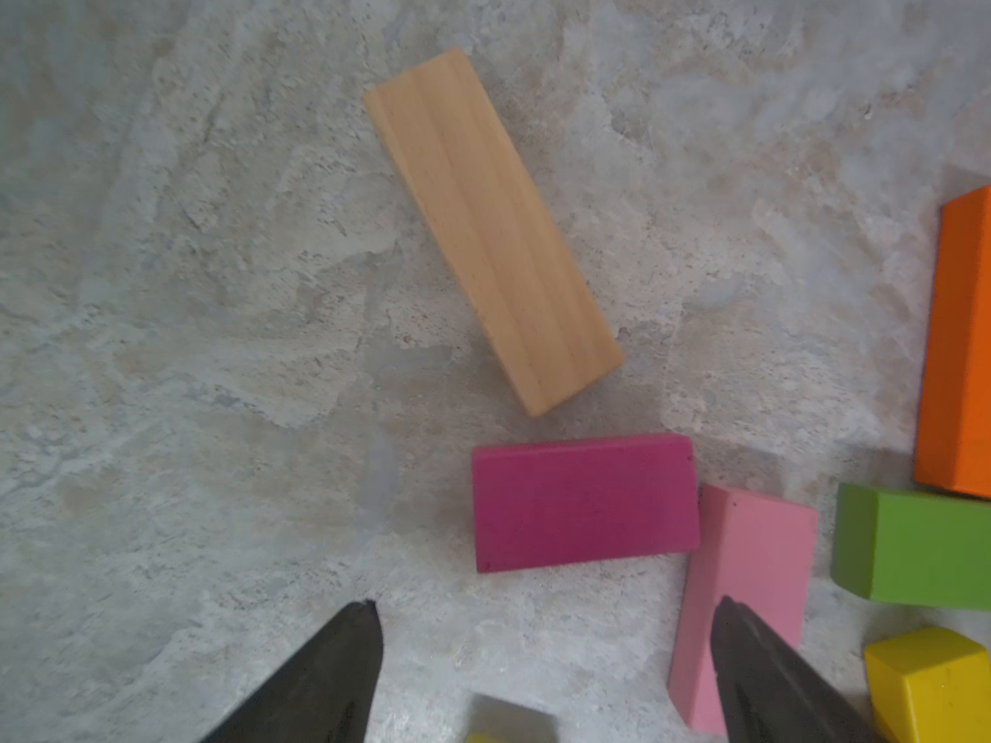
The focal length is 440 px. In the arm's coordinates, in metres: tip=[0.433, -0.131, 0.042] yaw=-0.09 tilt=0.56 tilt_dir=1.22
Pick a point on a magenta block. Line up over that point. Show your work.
Magenta block: pixel (582, 501)
Going straight down, the gripper lands at: (533, 572)
Gap right in the image ≈ 0.010 m
Gap up in the image ≈ 0.020 m
Image right, in the arm's axes = (cos(yaw), sin(yaw)) = (cos(-0.09), sin(-0.09)) = (0.996, -0.090)
Image up, in the arm's axes = (-sin(yaw), cos(yaw)) = (0.090, 0.996)
Move = gap right · image right + gap up · image up = 0.010 · (0.996, -0.090) + 0.020 · (0.090, 0.996) = (0.012, 0.019) m
Goal = tip + move = (0.433, -0.131) + (0.012, 0.019) = (0.445, -0.112) m
Distance to move = √(0.012² + 0.019²) = 0.022 m
Lined up before the move (within 0.02 m)? 0.022 ≥ 0.02, so no
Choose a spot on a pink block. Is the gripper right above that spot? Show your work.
Pink block: pixel (747, 556)
Going straight down, the gripper lands at: (533, 572)
Gap right in the image ≈ 0.054 m
Gap up in the image ≈ 0.006 m
Image right, in the arm's axes = (cos(yaw), sin(yaw)) = (cos(-0.09), sin(-0.09)) = (0.996, -0.090)
Image up, in the arm's axes = (-sin(yaw), cos(yaw)) = (0.090, 0.996)
Move = gap right · image right + gap up · image up = 0.054 · (0.996, -0.090) + 0.006 · (0.090, 0.996) = (0.054, 0.001) m
Goal = tip + move = (0.433, -0.131) + (0.054, 0.001) = (0.487, -0.130) m
Distance to move = √(0.054² + 0.001²) = 0.054 m
Lined up (within 0.02 m)? 0.054 ≥ 0.02, so no
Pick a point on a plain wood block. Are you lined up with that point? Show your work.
Plain wood block: pixel (492, 229)
Going straight down, the gripper lands at: (533, 572)
Gap right in the image ≈ -0.013 m
Gap up in the image ≈ 0.084 m
Image right, in the arm's axes = (cos(yaw), sin(yaw)) = (cos(-0.09), sin(-0.09)) = (0.996, -0.090)
Image up, in the arm's axes = (-sin(yaw), cos(yaw)) = (0.090, 0.996)
Move = gap right · image right + gap up · image up = -0.013 · (0.996, -0.090) + 0.084 · (0.090, 0.996) = (-0.005, 0.085) m
Goal = tip + move = (0.433, -0.131) + (-0.005, 0.085) = (0.428, -0.046) m
Distance to move = √((-0.005)² + 0.085²) = 0.085 m
Lined up (within 0.02 m)? 0.085 ≥ 0.02, so no
